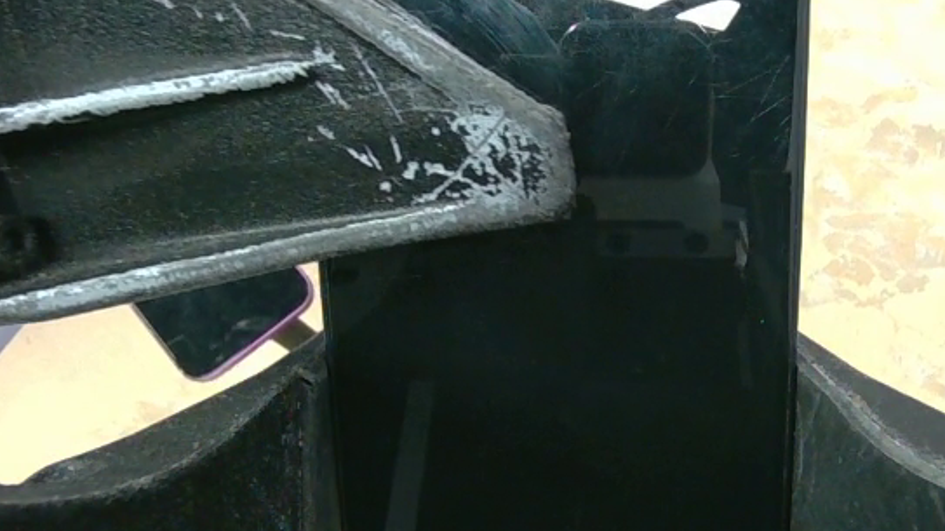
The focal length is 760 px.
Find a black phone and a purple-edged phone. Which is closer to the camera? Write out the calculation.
Black phone: pixel (561, 232), depth ≈ 10.9 cm
Purple-edged phone: pixel (230, 319), depth ≈ 35.4 cm
Depths: 10.9 < 35.4
Closer: black phone
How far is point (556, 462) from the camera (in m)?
0.116
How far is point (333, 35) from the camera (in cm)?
9.2
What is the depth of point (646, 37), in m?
0.104
